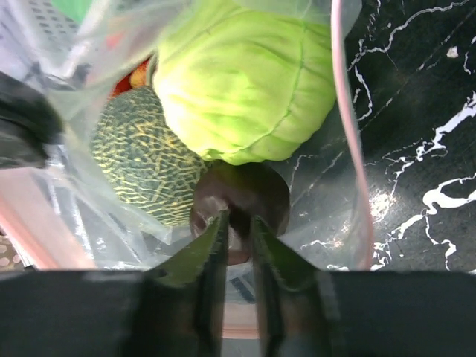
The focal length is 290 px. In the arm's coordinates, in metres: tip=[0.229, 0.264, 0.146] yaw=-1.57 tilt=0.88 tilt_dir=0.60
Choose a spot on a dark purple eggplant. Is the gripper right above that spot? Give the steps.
Dark purple eggplant: pixel (250, 190)
Going straight down, the gripper lands at: (237, 219)
Offset right in the image ≈ 0.004 m
Offset up in the image ≈ 0.014 m
Image right, in the arm's axes = (cos(yaw), sin(yaw)) = (cos(-1.57), sin(-1.57)) = (0.001, -1.000)
Image up, in the arm's axes = (-sin(yaw), cos(yaw)) = (1.000, 0.001)
Move = offset right × image right + offset up × image up = 0.004 × (0.001, -1.000) + 0.014 × (1.000, 0.001) = (0.014, -0.004) m
Goal = tip + move = (0.229, 0.264) + (0.014, -0.004) = (0.243, 0.260) m
Distance to move = √(0.014² + (-0.004)²) = 0.015 m
Lined up (within 0.02 m)? 0.015 < 0.02, so yes
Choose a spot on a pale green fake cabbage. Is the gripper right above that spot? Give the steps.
Pale green fake cabbage: pixel (243, 79)
Going straight down, the gripper lands at: (237, 219)
Offset right in the image ≈ 0.010 m
Offset up in the image ≈ 0.066 m
Image right, in the arm's axes = (cos(yaw), sin(yaw)) = (cos(-1.57), sin(-1.57)) = (0.001, -1.000)
Image up, in the arm's axes = (-sin(yaw), cos(yaw)) = (1.000, 0.001)
Move = offset right × image right + offset up × image up = 0.010 × (0.001, -1.000) + 0.066 × (1.000, 0.001) = (0.066, -0.010) m
Goal = tip + move = (0.229, 0.264) + (0.066, -0.010) = (0.295, 0.254) m
Distance to move = √(0.066² + (-0.010)²) = 0.067 m
Lined up (within 0.02 m)? 0.067 ≥ 0.02, so no
